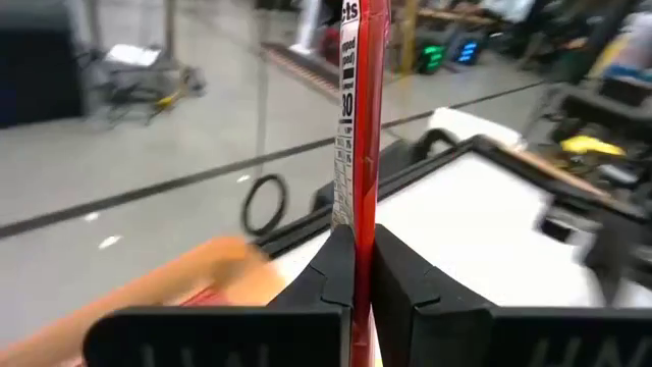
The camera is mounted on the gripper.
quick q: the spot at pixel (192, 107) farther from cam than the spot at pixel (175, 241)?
yes
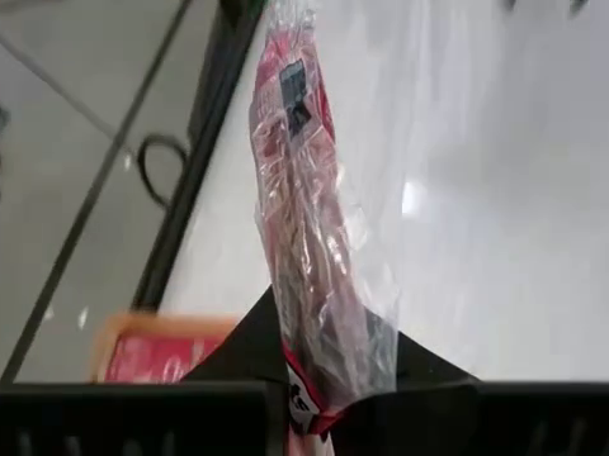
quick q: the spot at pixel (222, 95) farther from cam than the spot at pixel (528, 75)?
yes
